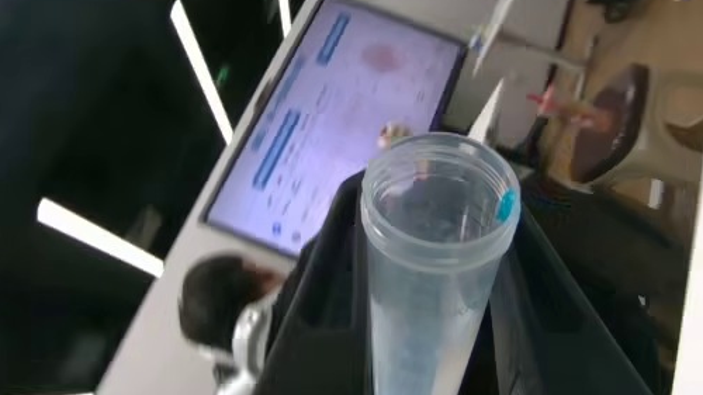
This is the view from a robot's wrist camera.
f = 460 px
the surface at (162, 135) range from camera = 477.5 centimetres
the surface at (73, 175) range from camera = 403.6 centimetres
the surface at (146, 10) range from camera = 406.0 centimetres
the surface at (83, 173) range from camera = 412.2 centimetres
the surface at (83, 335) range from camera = 480.7 centimetres
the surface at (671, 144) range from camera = 101.3 centimetres
